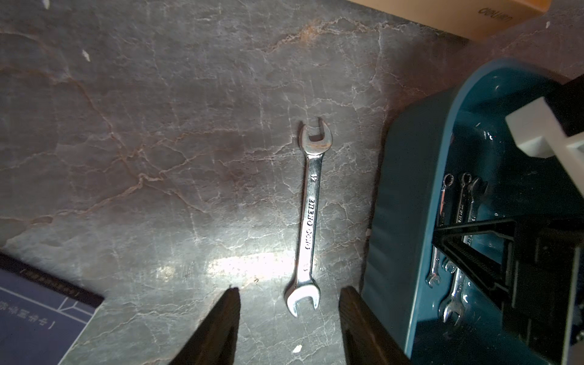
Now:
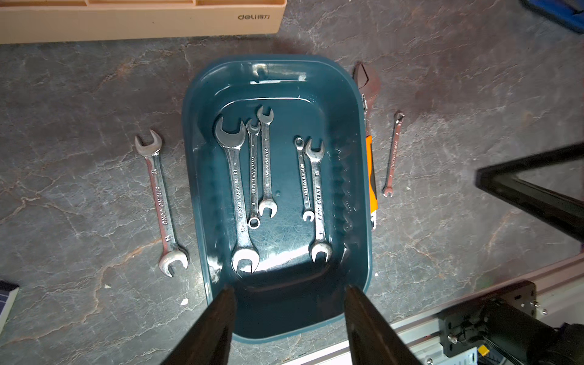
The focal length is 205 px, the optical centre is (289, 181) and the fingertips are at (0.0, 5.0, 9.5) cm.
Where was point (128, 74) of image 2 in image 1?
[313, 41]
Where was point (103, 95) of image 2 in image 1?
[277, 59]
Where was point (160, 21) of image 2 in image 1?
out of view
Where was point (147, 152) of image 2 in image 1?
[314, 149]
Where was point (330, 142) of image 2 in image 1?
[497, 186]
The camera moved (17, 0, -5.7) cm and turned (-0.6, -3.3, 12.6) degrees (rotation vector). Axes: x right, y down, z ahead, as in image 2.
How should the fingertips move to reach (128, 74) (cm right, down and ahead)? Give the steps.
In image 1: (313, 41)
Lens distortion: small
Without the rotation = (313, 41) rotated by (0.6, 3.3, -12.6) degrees = (293, 34)
Parallax in x = 293 - 128 = 165 px
Pixels from centre = 293 - 289 = 4 px
Depth = (focal length * move right - pixels from centre * move ahead) / parallax = (205 * 17 - 4 * (-5.7)) / 165 = (3485 - (-22.8)) / 165 = 3507.8 / 165 = 21.3 cm
Right of the camera: about -16.8 cm
Down from the camera: about -10.4 cm
From the fingertips = (right, down, depth) - fingertips = (-16.8, -10.4, 21.3) - (0.0, 5.0, 9.5) = (-16.8, -15.4, 11.8) cm
Between the fingers? no
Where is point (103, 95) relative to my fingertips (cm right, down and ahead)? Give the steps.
In image 1: (277, 59)
Lens distortion: small
Without the rotation = (277, 59) rotated by (0.6, 3.3, -12.6) degrees = (262, 61)
Parallax in x = 262 - 103 = 159 px
Pixels from centre = 262 - 289 = -27 px
Depth = (focal length * move right - pixels from centre * move ahead) / parallax = (205 * 17 - (-27) * (-5.7)) / 159 = (3485 - 153.9) / 159 = 3331.1 / 159 = 21.0 cm
Right of the camera: about -19.1 cm
Down from the camera: about -8.2 cm
From the fingertips = (right, down, depth) - fingertips = (-19.1, -8.2, 21.0) - (0.0, 5.0, 9.5) = (-19.1, -13.2, 11.5) cm
Between the fingers? no
